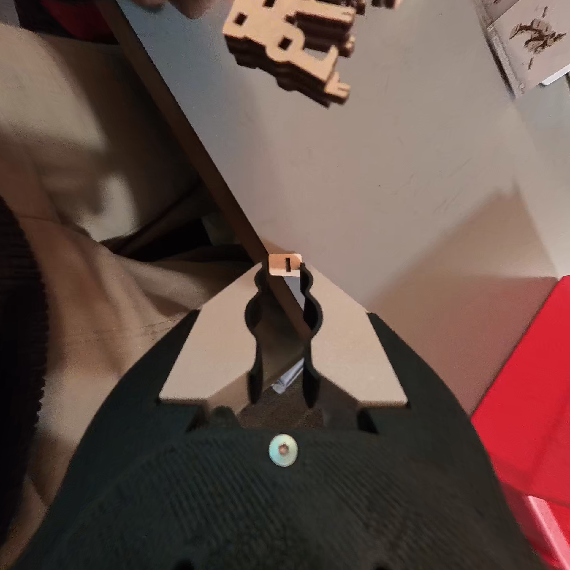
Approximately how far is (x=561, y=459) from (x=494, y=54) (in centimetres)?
42.2

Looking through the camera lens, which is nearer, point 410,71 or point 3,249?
point 3,249

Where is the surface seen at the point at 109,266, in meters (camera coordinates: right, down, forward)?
(-0.143, -0.015, 0.196)

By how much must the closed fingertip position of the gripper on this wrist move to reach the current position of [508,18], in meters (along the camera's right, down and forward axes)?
(0.252, -0.285, 0.117)

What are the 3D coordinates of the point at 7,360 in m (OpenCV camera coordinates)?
(-0.153, 0.042, 0.132)

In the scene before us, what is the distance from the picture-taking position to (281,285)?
0.159m

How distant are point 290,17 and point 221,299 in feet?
0.290

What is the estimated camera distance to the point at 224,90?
151mm

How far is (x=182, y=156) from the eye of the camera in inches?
11.07

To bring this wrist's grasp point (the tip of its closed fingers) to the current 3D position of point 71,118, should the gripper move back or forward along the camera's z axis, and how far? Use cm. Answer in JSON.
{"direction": "forward", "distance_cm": 4.8}

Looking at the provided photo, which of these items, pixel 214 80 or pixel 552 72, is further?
pixel 552 72

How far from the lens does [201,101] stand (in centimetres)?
14.4

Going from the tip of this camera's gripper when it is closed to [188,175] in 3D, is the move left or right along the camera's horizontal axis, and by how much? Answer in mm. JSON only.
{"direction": "left", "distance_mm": 120}

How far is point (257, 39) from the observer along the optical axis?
0.062 meters

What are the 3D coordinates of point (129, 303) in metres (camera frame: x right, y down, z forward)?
(-0.124, 0.015, 0.191)

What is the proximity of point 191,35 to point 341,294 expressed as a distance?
18.1 centimetres

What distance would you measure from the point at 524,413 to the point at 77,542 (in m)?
0.268

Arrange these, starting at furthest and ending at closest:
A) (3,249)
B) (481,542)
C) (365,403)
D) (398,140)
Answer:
1. (398,140)
2. (3,249)
3. (365,403)
4. (481,542)

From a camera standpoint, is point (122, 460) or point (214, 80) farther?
point (214, 80)

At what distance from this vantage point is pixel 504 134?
281 millimetres

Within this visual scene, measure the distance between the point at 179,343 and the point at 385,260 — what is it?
164 mm

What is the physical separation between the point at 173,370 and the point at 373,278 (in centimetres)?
15.5

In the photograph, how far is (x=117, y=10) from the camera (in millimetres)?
134

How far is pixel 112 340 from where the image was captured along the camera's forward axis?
0.584 ft

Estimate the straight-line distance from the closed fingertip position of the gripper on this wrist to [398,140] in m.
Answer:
0.160

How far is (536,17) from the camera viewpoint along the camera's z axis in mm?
259

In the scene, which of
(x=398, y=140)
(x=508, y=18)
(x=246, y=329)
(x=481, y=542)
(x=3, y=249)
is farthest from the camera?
(x=508, y=18)
